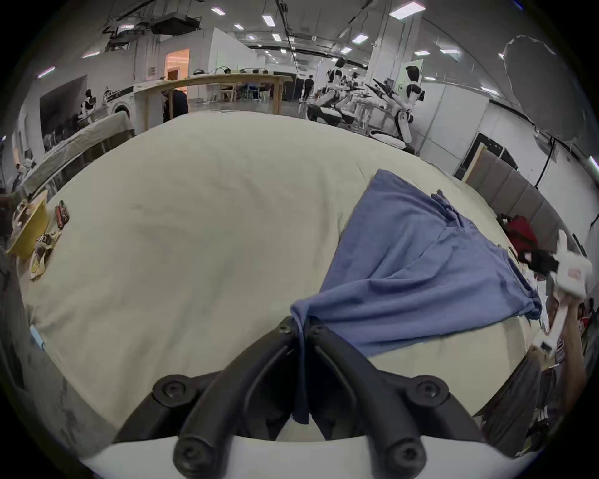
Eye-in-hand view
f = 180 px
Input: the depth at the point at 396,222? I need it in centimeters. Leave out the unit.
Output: 25.7
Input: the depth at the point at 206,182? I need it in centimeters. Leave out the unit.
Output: 25.0
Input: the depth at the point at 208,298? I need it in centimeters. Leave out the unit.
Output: 13.2
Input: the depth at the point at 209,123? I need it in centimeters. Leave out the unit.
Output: 56.2
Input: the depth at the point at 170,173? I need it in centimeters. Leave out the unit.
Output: 25.8
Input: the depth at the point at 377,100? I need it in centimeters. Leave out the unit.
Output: 266.6
